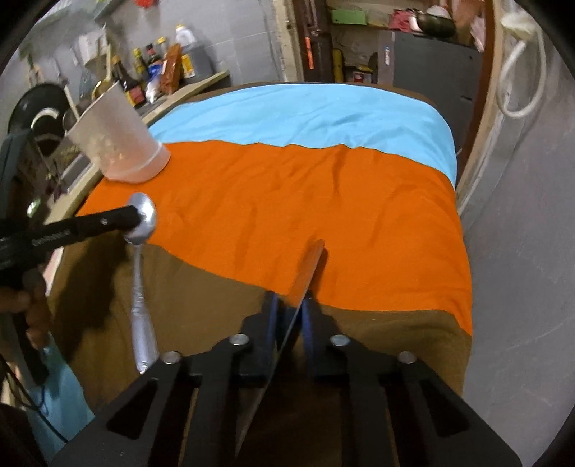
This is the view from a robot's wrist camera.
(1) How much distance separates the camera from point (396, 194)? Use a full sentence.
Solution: From where the picture was taken, point (396, 194) is about 0.166 meters away.
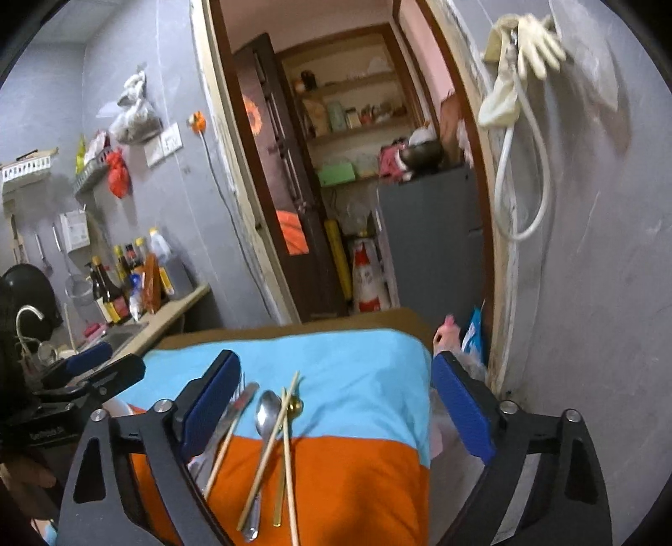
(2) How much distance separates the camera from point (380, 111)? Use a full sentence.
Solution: From where the picture was taken, point (380, 111) is about 1.598 meters away.
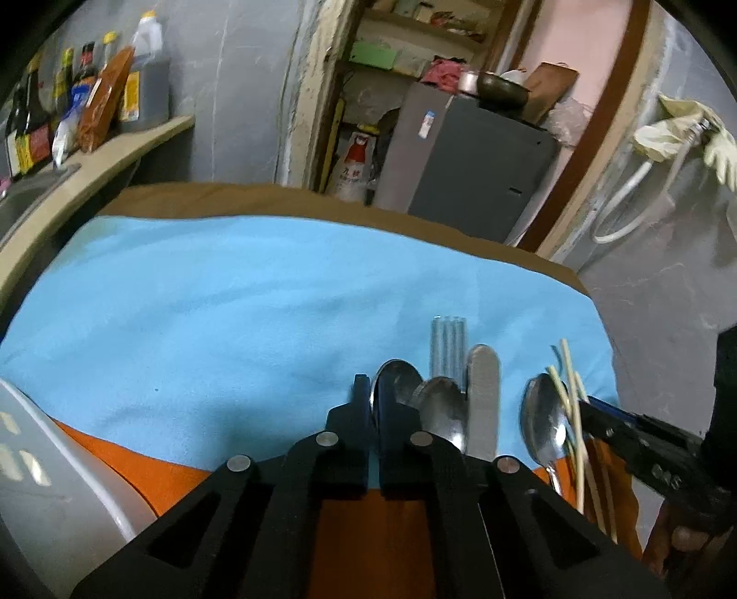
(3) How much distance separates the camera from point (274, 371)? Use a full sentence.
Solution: From where the picture was taken, point (274, 371) is about 0.119 meters away.
